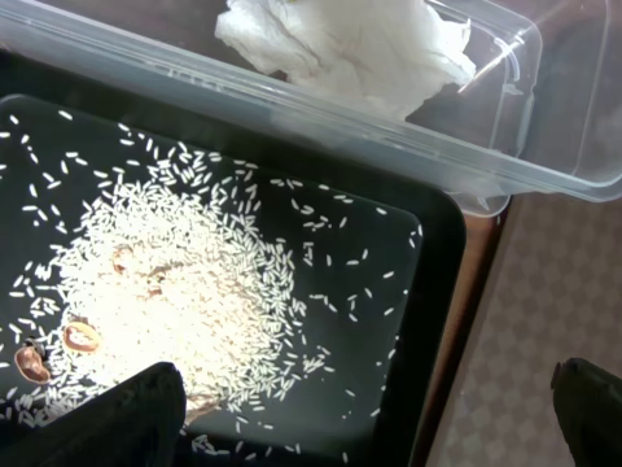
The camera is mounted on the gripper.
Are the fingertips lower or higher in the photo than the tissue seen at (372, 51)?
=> lower
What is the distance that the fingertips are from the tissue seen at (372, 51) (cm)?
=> 19.5
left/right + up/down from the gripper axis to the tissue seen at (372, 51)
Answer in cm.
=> right 0.4, up 6.1
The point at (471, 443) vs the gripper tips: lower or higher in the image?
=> lower
